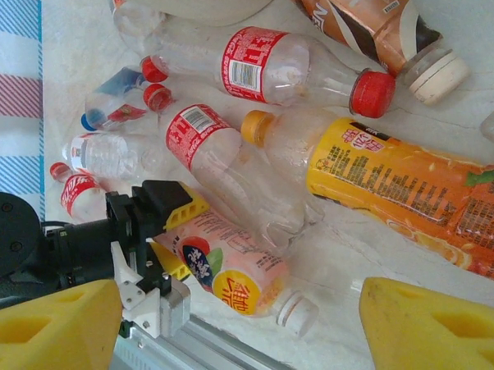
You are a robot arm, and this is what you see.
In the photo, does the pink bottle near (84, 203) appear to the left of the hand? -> yes
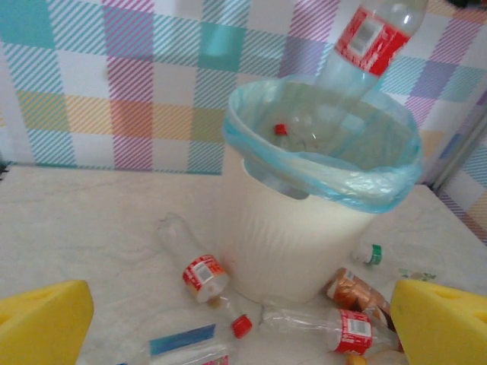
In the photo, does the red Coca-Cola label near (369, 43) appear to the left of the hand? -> no
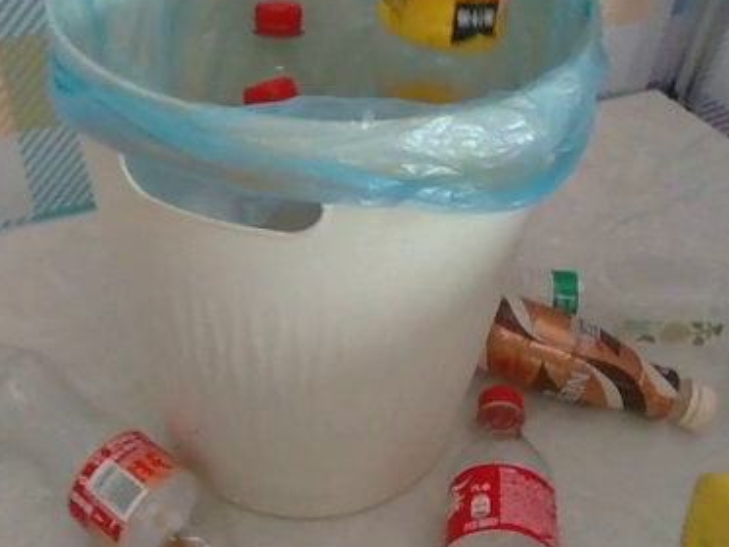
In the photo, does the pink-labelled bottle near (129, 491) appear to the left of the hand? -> yes
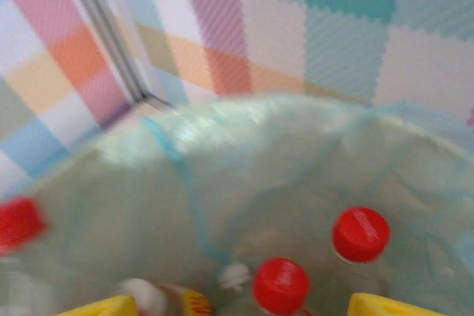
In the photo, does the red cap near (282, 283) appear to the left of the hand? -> no
